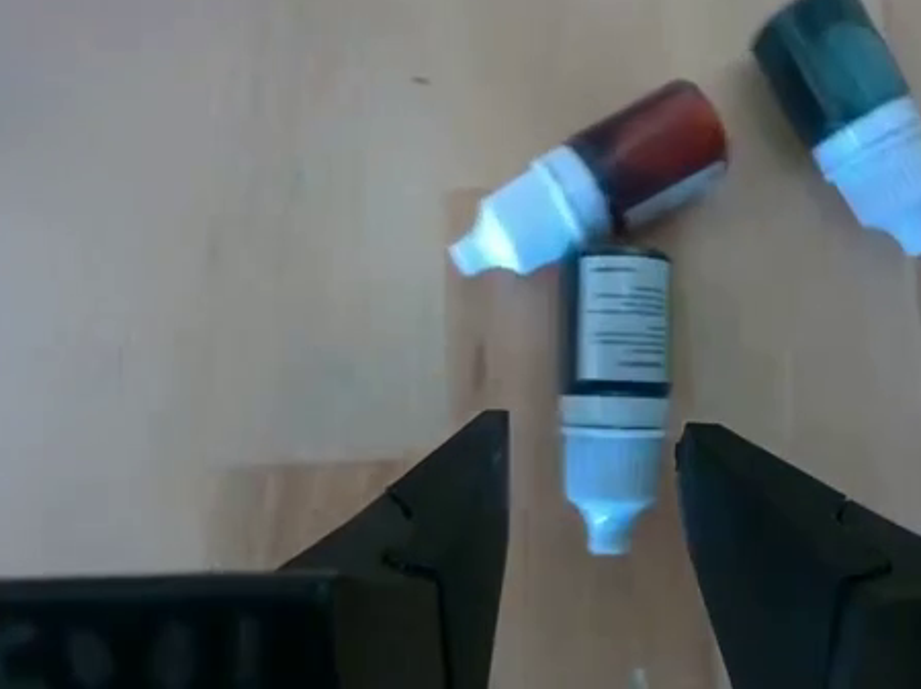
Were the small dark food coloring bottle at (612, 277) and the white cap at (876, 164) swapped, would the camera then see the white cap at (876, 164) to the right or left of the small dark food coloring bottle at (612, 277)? left
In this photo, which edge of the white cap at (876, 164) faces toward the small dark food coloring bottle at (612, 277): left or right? left
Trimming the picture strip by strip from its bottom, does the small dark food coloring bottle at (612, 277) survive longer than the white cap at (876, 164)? no
